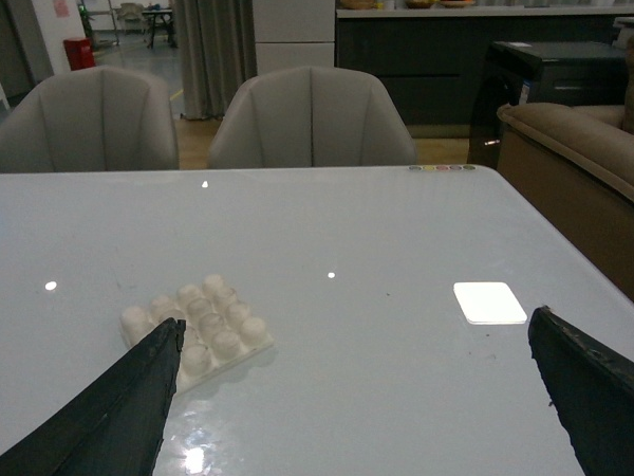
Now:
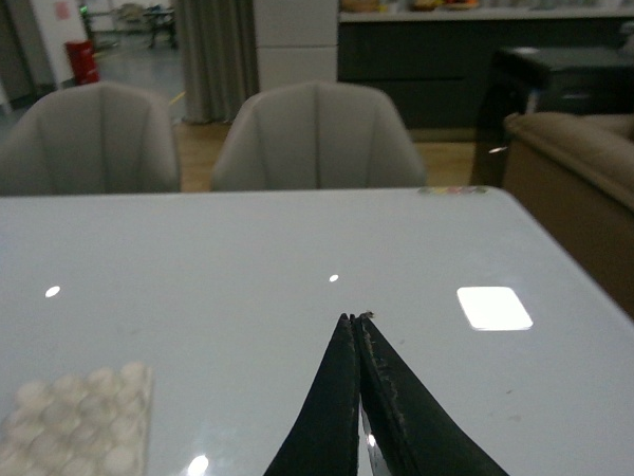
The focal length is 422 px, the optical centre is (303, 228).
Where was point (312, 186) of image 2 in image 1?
[306, 165]
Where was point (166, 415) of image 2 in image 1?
hidden
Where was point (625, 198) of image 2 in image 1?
[612, 181]
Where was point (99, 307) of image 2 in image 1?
[99, 267]
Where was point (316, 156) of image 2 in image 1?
[311, 136]
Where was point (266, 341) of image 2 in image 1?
[259, 295]
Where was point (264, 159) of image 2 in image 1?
[260, 139]
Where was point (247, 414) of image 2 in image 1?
[240, 355]
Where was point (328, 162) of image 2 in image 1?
[322, 143]
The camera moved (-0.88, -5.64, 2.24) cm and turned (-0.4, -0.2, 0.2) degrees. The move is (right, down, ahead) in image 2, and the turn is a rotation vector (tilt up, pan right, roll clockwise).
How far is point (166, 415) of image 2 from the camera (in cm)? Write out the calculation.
Match in image 1: hidden, so can't triangulate
Depth ≈ 42.3 cm
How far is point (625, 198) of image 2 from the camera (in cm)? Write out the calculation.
Match in image 1: (612, 181)
Lens distortion: small
Without the rotation = (612, 181) rotated by (0.4, 0.2, -0.2) degrees = (614, 177)
Parallax in y = 177 - 198 = -21 px
Pixels from centre = 177 - 228 = -51 px
Depth = (focal length · move down - pixels from centre · move ahead) / parallax = (422 · (-5.64) - (-51) · 2.24) / (-21) = (-2380.08 - (-114.24)) / (-21) = -2265.84 / (-21) = 107.9 cm
